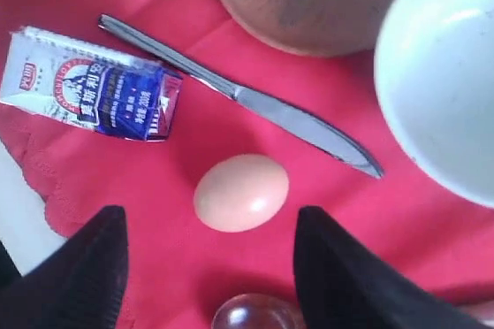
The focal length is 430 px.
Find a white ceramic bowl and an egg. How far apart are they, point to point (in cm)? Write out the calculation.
White ceramic bowl: pixel (434, 72), depth ≈ 25.7 cm
Egg: pixel (243, 190), depth ≈ 24.3 cm
Offset across the image ≈ 13.1 cm
Depth offset = 25.7 − 24.3 = 1.4 cm
Straight-line distance = √(offset across the image² + depth offset²) = √(13.1² + 1.4²) = 13.2 cm
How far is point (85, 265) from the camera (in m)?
0.085
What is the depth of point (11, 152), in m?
0.314
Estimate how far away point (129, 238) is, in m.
0.292
